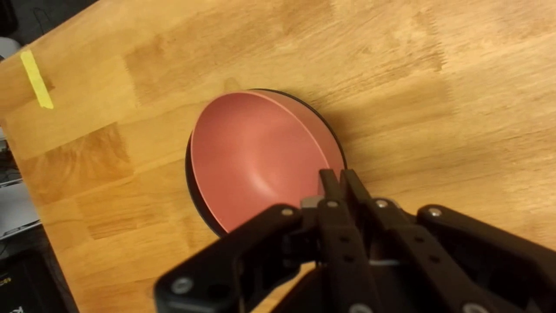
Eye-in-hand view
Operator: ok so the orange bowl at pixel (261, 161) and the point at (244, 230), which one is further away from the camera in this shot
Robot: the orange bowl at pixel (261, 161)
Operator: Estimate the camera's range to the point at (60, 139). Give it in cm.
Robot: 47.9 centimeters or so.
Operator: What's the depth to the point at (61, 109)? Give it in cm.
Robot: Looks like 46.7 centimeters.
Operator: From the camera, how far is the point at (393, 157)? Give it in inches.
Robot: It's about 13.2 inches away.
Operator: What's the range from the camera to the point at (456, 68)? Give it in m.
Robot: I'd estimate 0.300 meters.
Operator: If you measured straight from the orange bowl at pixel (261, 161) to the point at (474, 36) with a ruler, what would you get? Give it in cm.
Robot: About 24.4 centimeters, straight-line.
